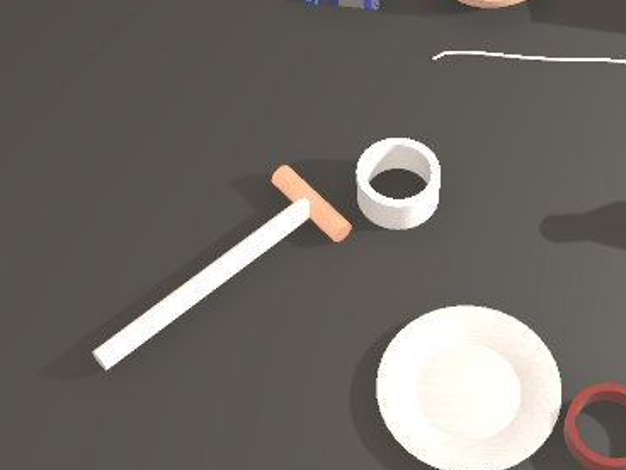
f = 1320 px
Please tell me the depth of the hammer seen at (230,264) as seen from the camera.
Answer: About 148cm.
What's the z-distance of the surface at (439,331) from the camera?
Answer: Somewhere near 144cm.
If I'm looking through this camera, how far away is the surface at (534,447)?
Answer: The depth is 136cm.
Is the surface at (597,55) farther from the camera than the surface at (392,414), or is it the other way around?
Answer: The surface at (597,55) is the farther one.
What distance is the surface at (135,320) from the camera at?
Answer: About 145cm.
